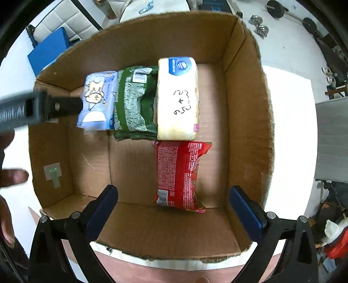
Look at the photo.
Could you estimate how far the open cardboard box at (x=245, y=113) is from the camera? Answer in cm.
Around 12.7 cm.
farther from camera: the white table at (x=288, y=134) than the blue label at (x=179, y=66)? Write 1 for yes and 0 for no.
1
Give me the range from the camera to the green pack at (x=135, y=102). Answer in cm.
Around 16.3 cm.
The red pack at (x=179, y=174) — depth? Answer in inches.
Around 6.9 in.
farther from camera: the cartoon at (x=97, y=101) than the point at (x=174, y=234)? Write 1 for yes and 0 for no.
1
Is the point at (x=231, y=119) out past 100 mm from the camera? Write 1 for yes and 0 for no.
1
